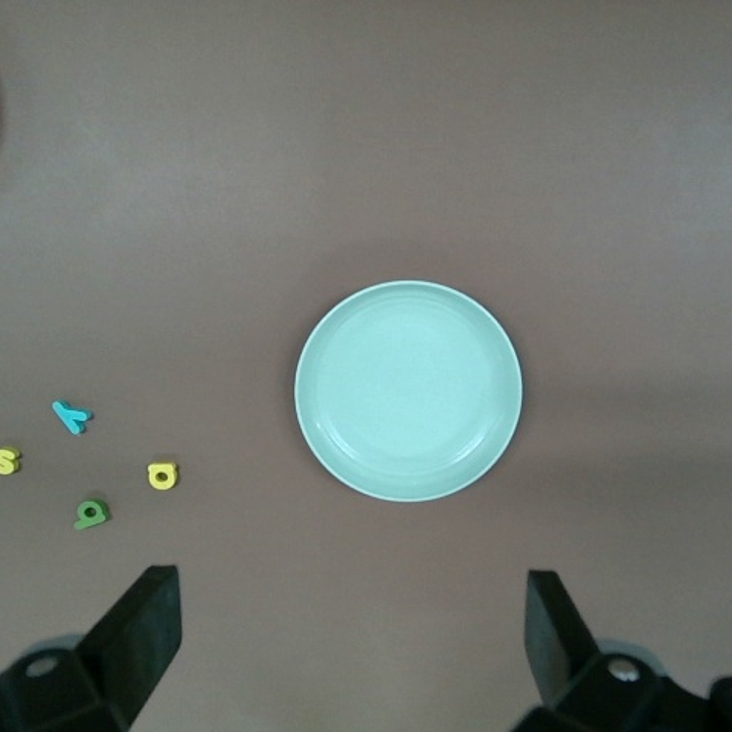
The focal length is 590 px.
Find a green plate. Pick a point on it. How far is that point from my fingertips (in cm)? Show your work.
Where the fingertips would meet: pixel (358, 583), depth ~ 16.4 cm
Green plate: pixel (409, 392), depth ~ 53.6 cm
Ahead = object depth - fingertip depth = 53.6 - 16.4 = 37.2 cm
Right of the fingertips ~ 2.2 cm
Down from the fingertips ~ -3.8 cm
Total distance = sqrt(ahead**2 + right**2 + down**2) = sqrt(37.2**2 + 2.2**2 + (-3.8)**2) = 37.5 cm
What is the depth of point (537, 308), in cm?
52.6
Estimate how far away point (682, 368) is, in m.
0.535
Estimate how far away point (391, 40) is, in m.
0.487
